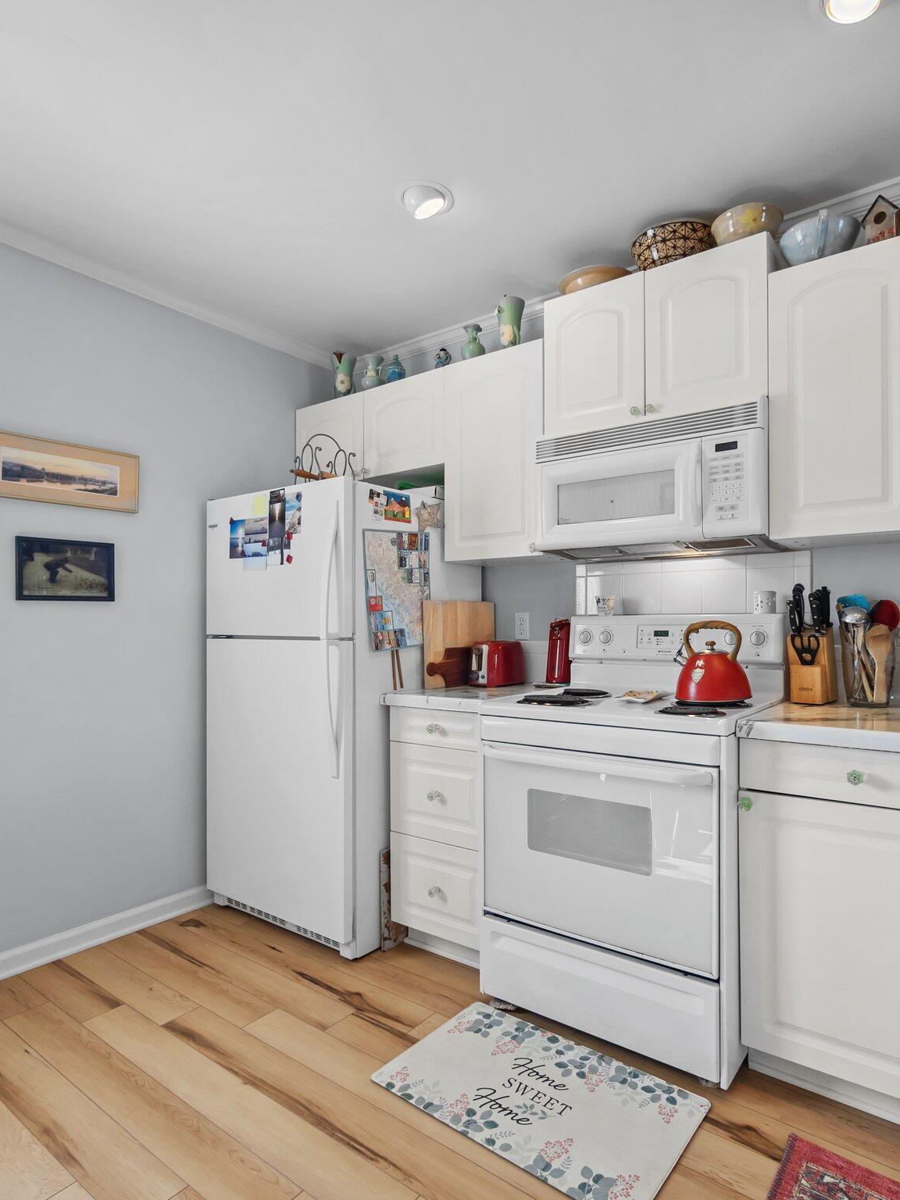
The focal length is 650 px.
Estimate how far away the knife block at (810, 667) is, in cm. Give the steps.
Endpoints: (809, 628), (813, 704)
Real size ≈ 23.2 cm
Apparent size = √((813 − 809)² + (704 − 628)²) = 76 px
Distance = focal length × real size ÷ apparent size = 650 × 23.2 ÷ 76 = 198.4 cm
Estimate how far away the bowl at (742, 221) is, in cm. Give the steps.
Endpoints: (710, 228), (783, 216)
Real size ≈ 23.2 cm
Apparent size = √((783 − 710)² + (228 − 216)²) = 74 px
Distance = focal length × real size ÷ apparent size = 650 × 23.2 ÷ 74 = 203.8 cm
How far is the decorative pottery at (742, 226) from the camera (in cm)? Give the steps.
Endpoints: (710, 228), (783, 216)
Real size ≈ 23.2 cm
Apparent size = √((783 − 710)² + (228 − 216)²) = 74 px
Distance = focal length × real size ÷ apparent size = 650 × 23.2 ÷ 74 = 203.8 cm
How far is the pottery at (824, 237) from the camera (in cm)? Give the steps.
Endpoints: (779, 246), (860, 223)
Real size ≈ 24.9 cm
Apparent size = √((860 − 779)² + (246 − 223)²) = 84 px
Distance = focal length × real size ÷ apparent size = 650 × 24.9 ÷ 84 = 192.7 cm
